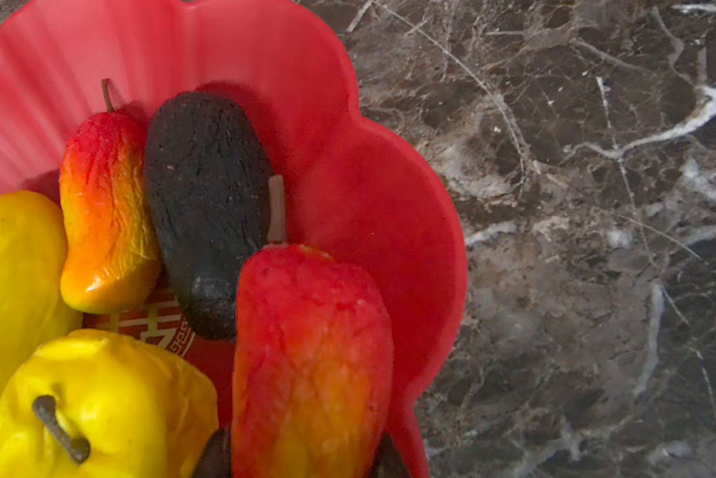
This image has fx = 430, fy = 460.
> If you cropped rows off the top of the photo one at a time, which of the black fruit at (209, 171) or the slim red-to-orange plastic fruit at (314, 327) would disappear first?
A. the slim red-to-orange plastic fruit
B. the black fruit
B
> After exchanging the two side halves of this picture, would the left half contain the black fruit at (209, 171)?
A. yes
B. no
B
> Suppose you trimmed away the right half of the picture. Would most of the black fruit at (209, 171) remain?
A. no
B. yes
B
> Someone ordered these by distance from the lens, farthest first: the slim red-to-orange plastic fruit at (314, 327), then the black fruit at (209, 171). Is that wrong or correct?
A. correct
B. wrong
B
